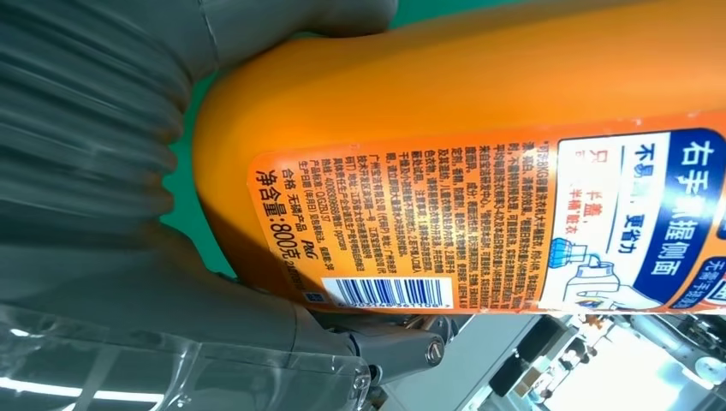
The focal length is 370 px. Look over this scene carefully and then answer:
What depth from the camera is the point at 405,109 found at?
0.260 ft

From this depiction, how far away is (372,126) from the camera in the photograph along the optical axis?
0.08 m

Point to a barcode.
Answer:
(389, 294)
